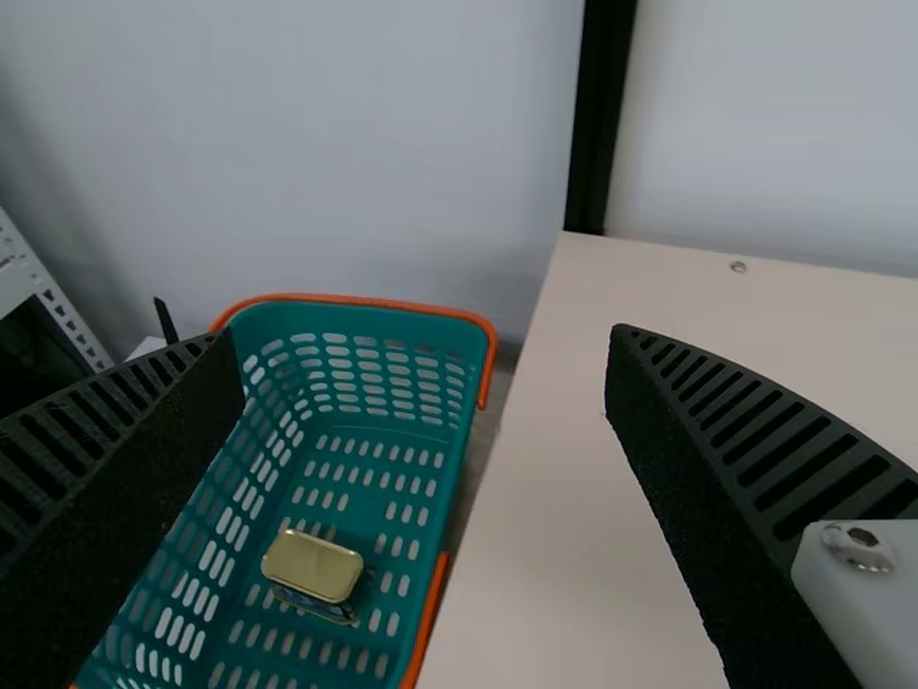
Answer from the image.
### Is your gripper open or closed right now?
It's open.

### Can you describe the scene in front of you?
A teal plastic basket with orange trim sits beside a pale, flat work surface, and a small tin with a gold-coloured top lies inside it. Two dark, ridged gripper fingers reach in from the left and right. Behind everything is a plain whitish wall with a black vertical strip.

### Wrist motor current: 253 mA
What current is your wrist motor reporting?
My wrist motor is reporting 253 mA.

### Tell me the width of the can at 313,564 in the real world.
6.3 centimetres.

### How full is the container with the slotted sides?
Nearly empty

